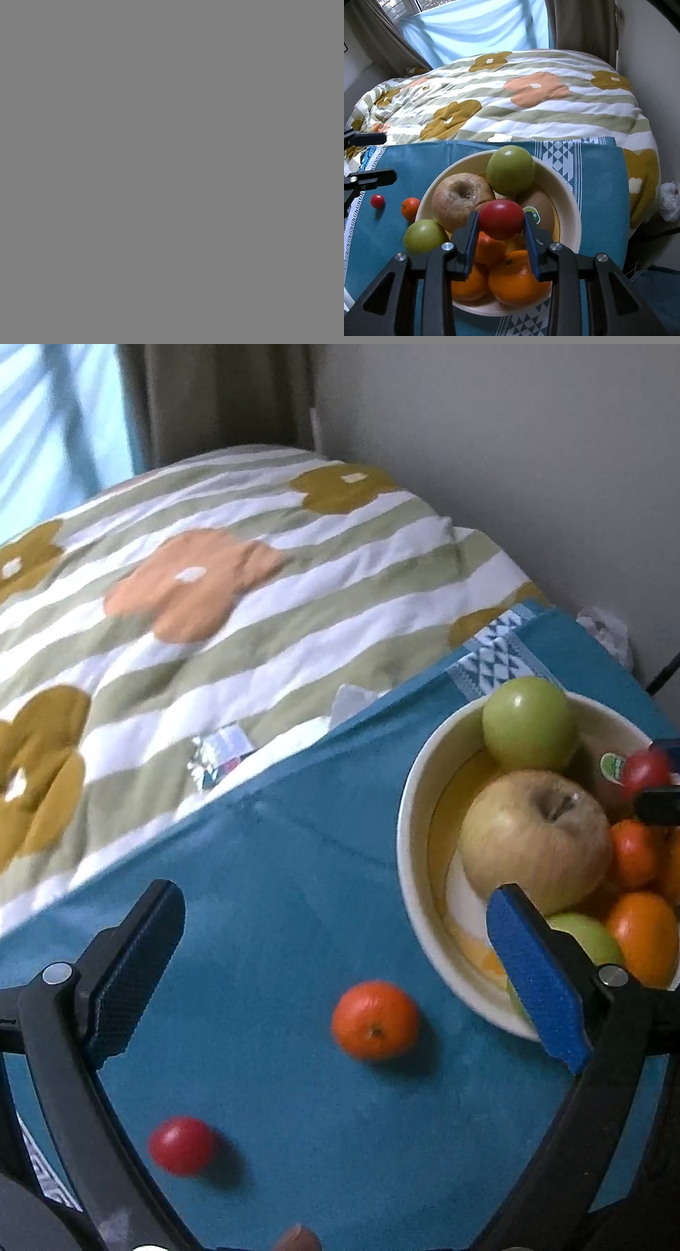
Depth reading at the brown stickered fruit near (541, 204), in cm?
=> I'd say 15.8 cm.
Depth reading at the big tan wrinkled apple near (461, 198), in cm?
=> I'd say 14.7 cm.
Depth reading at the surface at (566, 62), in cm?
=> I'd say 70.7 cm.
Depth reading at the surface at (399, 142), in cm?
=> I'd say 63.5 cm.
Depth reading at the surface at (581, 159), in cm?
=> I'd say 21.2 cm.
